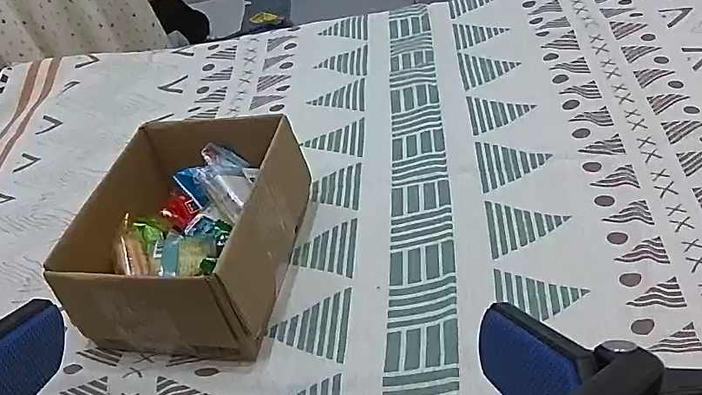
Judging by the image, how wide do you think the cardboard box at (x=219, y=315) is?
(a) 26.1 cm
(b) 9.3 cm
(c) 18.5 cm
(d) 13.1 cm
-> c
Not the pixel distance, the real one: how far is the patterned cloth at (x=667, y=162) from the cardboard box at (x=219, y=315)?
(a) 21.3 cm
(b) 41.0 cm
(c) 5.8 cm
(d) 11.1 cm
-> b
